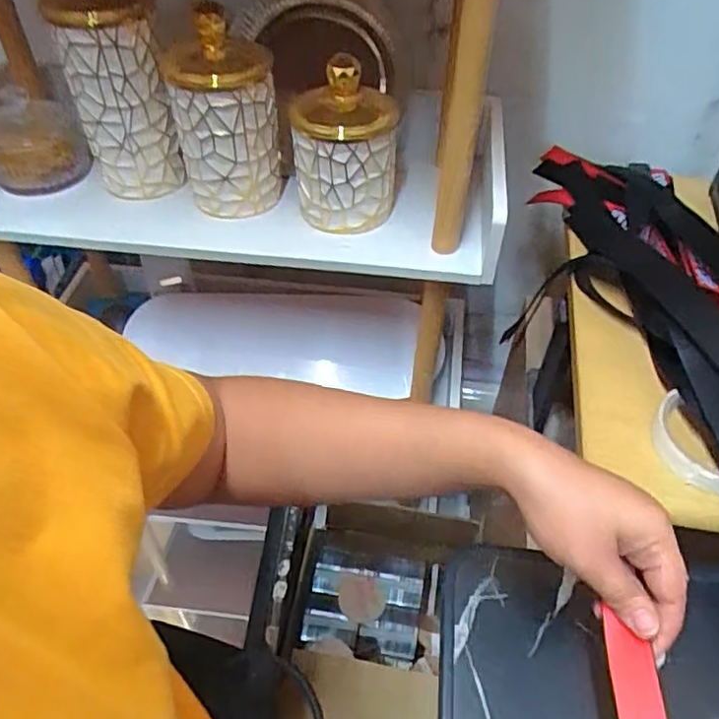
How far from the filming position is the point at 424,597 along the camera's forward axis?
99.1 cm

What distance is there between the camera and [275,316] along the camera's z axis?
88.6 centimetres

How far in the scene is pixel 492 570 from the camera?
1.446 ft

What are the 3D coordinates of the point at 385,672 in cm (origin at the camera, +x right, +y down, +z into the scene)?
(3.5, 42.0, 84.0)

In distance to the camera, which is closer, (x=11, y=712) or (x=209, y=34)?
(x=11, y=712)

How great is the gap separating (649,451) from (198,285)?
0.73 metres

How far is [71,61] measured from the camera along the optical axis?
62.7 cm

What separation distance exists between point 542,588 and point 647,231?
38.5 cm

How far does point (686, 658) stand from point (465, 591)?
0.473 feet

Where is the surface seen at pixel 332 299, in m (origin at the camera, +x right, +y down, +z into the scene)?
(-0.039, -0.085, 0.892)

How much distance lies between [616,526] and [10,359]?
0.966 ft

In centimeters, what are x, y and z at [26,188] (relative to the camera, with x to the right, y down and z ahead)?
(-38.5, -19.8, 72.5)

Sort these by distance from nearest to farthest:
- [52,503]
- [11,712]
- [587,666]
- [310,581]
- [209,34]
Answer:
[11,712] → [52,503] → [587,666] → [209,34] → [310,581]

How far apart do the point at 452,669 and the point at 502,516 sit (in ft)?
1.01

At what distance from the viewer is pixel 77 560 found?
0.702 feet

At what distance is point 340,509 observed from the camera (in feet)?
3.11

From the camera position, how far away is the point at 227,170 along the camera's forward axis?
25.48 inches

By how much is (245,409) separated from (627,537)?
23.4 cm

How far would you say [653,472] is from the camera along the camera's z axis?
444 millimetres

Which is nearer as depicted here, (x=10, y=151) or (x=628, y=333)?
(x=628, y=333)

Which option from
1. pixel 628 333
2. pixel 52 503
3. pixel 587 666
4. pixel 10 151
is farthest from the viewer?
pixel 10 151

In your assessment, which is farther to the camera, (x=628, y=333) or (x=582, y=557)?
(x=628, y=333)

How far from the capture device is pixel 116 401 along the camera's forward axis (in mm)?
246
